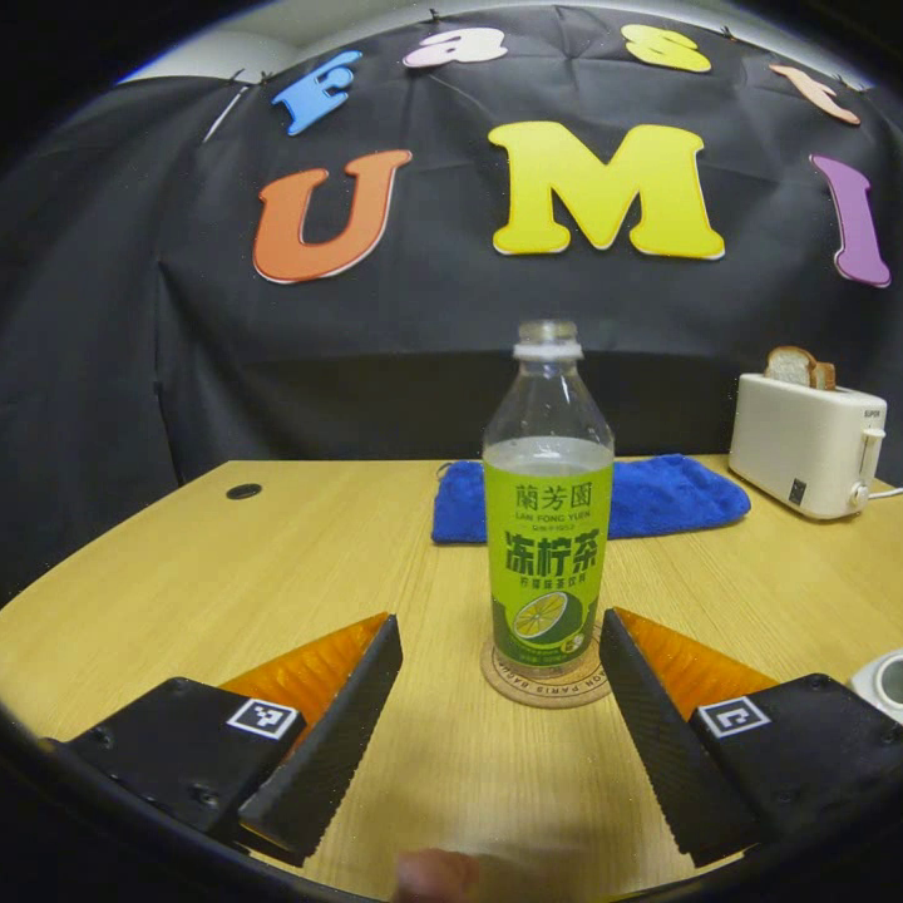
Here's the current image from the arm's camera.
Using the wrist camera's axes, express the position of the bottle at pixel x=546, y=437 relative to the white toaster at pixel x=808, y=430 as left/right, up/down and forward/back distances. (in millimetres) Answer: Left by 308 mm, down by 26 mm, back by 175 mm
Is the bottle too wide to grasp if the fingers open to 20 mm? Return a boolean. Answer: True
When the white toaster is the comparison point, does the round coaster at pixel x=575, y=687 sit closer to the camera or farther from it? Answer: Closer
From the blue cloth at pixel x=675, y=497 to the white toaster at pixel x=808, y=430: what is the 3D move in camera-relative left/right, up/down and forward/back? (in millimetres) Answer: Right by 142 mm, up by 79 mm, back by 57 mm
